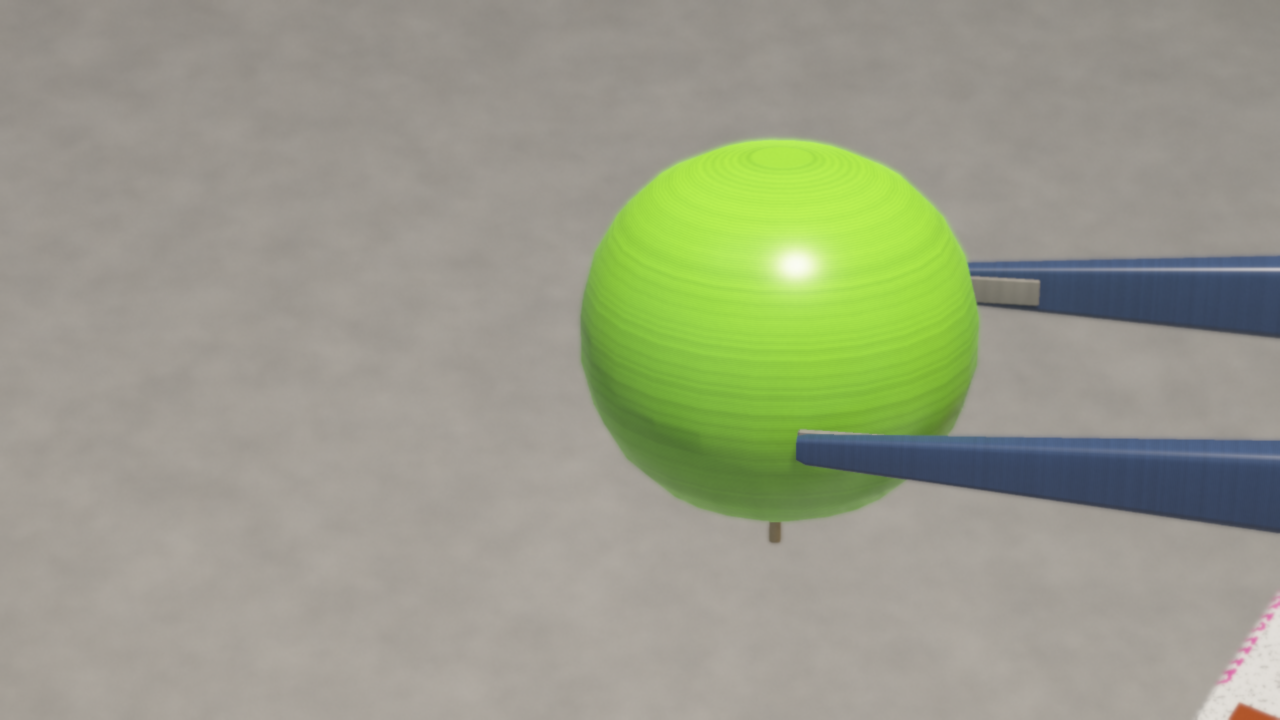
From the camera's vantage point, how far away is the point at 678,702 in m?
2.10

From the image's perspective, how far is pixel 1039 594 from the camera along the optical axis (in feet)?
7.27

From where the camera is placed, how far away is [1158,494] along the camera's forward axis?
1.559 ft

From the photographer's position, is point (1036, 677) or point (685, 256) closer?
point (685, 256)

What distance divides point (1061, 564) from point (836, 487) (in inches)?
69.97

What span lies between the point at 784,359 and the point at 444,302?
2.05 meters

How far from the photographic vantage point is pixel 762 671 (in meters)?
2.13

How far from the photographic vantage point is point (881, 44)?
9.651 ft

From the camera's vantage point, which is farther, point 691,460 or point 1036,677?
point 1036,677

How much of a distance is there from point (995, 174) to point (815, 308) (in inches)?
89.64

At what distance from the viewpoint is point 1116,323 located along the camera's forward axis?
2530 mm

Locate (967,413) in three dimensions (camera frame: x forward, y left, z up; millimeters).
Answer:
(2411, -286, -47)

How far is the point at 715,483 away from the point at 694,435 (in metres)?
0.01

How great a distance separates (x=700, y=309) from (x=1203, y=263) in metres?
0.12

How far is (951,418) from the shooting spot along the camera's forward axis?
51.3cm

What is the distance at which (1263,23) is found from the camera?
3.01 metres

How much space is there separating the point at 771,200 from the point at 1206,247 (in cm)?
220.6

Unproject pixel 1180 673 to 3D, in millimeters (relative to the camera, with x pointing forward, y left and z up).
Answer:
(2144, -420, -244)

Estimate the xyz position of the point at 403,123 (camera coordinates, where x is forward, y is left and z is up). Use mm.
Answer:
(2779, 238, 238)

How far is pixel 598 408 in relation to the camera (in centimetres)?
51.9

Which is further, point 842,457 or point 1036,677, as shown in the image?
point 1036,677
